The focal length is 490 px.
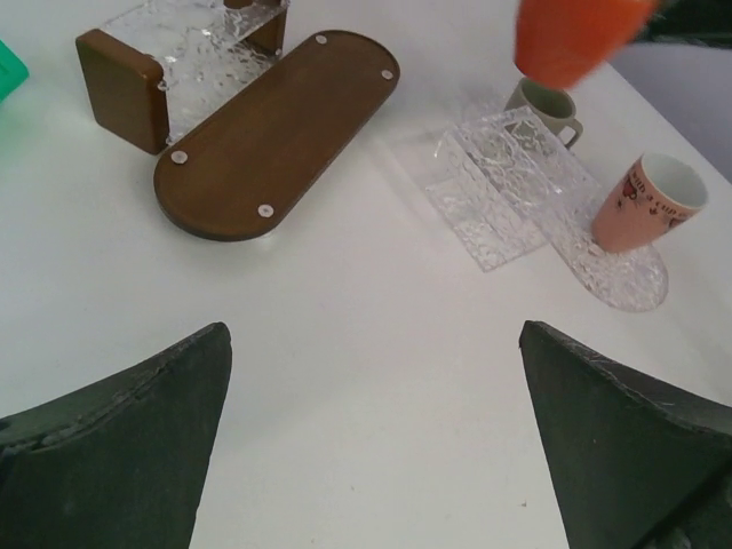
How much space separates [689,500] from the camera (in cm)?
6.8

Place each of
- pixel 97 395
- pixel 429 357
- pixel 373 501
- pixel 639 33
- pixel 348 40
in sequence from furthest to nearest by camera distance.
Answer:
pixel 348 40 → pixel 429 357 → pixel 373 501 → pixel 639 33 → pixel 97 395

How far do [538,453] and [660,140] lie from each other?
48.3cm

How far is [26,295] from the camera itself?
0.317 metres

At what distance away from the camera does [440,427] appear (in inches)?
13.33

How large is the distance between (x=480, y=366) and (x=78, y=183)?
331 millimetres

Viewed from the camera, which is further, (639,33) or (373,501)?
(373,501)

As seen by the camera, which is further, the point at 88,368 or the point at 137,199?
the point at 137,199

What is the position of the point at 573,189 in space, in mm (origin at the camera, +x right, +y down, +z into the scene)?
(210, -86, 489)

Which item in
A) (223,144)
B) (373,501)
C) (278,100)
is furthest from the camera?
(278,100)

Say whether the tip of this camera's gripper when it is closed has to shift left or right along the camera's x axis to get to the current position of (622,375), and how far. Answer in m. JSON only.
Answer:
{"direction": "right", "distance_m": 0.049}

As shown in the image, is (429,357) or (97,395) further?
(429,357)

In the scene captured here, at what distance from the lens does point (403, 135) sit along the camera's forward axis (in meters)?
0.492

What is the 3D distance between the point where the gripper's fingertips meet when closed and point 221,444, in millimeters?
194

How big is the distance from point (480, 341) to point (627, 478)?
0.303 m

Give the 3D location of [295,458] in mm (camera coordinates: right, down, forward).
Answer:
(-43, 114, 305)

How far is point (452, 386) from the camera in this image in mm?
358

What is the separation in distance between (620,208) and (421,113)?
0.722 feet

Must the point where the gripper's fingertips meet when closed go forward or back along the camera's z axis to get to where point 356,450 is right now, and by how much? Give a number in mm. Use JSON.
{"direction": "forward", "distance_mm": 167}

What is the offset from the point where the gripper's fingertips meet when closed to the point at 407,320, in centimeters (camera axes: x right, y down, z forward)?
(2.9, 1.7, 22.8)

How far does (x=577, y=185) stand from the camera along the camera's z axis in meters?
0.486

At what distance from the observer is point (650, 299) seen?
456 mm

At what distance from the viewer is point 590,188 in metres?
0.506

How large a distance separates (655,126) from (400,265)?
46.6cm

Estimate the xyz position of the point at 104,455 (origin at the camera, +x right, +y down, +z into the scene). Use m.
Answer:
(-0.043, 0.030, 0.082)

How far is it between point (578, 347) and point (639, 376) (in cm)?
1.9

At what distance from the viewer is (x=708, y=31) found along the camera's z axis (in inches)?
9.81
